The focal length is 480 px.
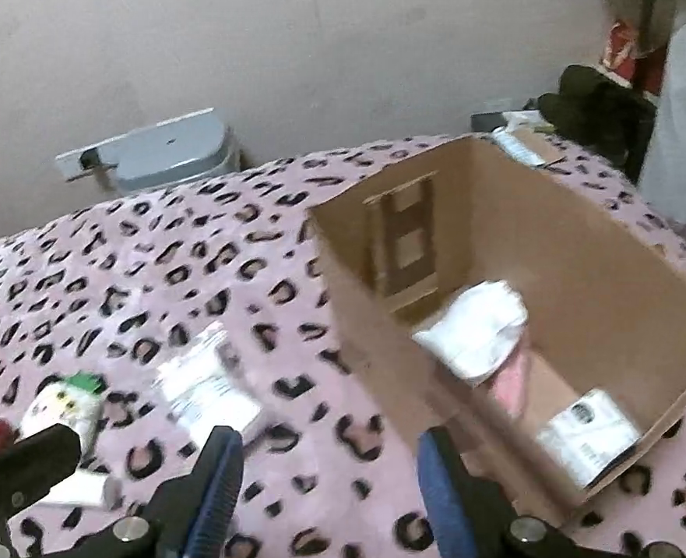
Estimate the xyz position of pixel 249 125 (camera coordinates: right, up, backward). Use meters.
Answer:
(-0.255, 0.425, -1.267)

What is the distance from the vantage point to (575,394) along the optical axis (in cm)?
34.6

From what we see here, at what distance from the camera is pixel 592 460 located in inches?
10.83

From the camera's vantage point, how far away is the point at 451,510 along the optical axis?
0.085 metres

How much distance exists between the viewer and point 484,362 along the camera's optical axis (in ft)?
1.110

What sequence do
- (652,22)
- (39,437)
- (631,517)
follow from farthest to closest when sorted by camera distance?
(652,22) > (631,517) > (39,437)

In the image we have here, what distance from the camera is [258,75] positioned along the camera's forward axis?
3.863ft

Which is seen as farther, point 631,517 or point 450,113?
point 450,113

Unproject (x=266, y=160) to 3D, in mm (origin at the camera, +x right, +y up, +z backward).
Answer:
(-218, 344, -1348)

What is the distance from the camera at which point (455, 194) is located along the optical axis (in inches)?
14.06

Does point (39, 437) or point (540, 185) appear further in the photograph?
point (540, 185)

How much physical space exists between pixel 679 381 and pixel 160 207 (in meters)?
0.647

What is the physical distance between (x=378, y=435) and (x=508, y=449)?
0.542 ft

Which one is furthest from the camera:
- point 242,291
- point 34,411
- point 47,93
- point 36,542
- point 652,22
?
point 47,93

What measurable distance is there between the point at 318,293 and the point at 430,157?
0.642 ft

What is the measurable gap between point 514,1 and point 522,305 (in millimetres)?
1119

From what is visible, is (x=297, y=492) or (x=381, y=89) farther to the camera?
(x=381, y=89)

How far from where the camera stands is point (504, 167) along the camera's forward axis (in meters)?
0.319

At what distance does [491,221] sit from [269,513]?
27.7cm

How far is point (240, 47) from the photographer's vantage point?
44.07 inches

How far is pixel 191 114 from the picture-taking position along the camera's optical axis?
3.987 ft

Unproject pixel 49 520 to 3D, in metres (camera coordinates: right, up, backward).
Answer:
(-0.246, -0.199, -0.309)

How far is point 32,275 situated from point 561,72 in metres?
1.433
